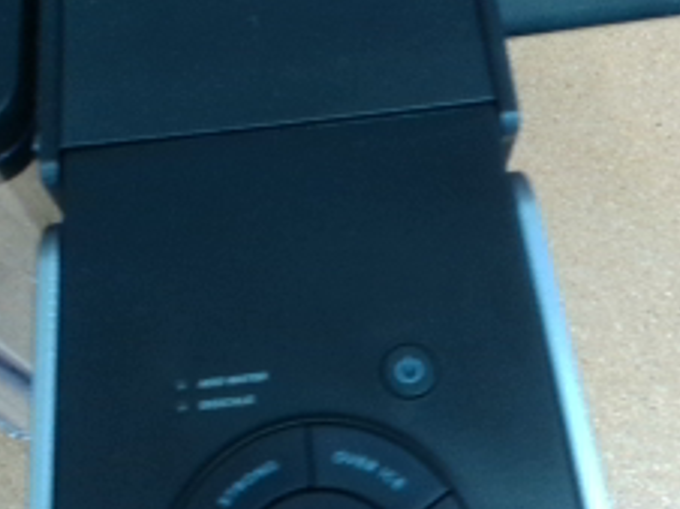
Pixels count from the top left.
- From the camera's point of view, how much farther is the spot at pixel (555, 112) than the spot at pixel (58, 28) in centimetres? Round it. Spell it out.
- Thirty-four centimetres
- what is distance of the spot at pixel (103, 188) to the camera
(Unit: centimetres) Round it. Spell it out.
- Twenty-two centimetres
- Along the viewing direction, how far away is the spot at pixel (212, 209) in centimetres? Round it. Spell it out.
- Twenty-two centimetres
